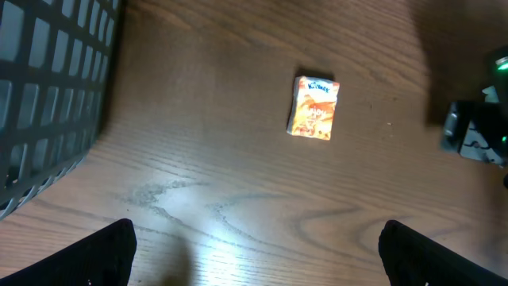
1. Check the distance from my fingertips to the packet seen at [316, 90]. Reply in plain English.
The distance from the fingertips to the packet seen at [316, 90] is 9.7 inches.
